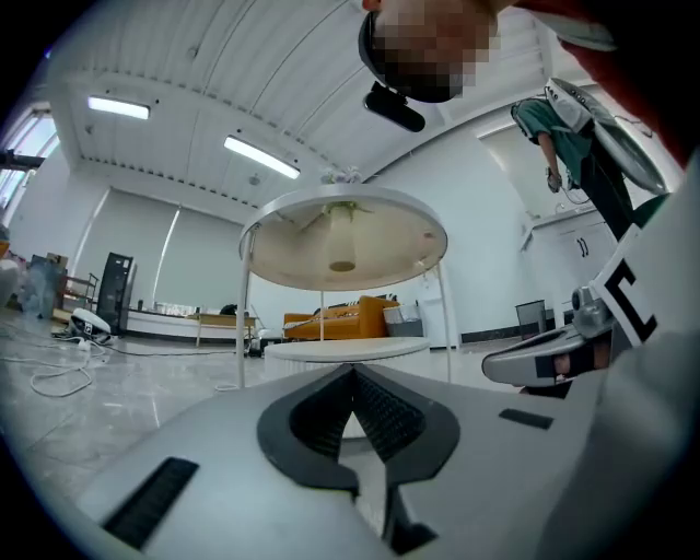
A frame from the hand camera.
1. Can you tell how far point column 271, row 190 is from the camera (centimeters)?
Its depth is about 287.0 cm.
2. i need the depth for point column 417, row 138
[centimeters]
That's 188.4 cm.
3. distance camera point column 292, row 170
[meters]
Its depth is about 2.114 m.
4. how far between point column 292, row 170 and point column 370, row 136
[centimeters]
Straight line: 127.4 cm.
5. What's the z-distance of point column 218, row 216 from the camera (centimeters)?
The depth is 272.4 cm.
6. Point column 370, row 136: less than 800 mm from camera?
no
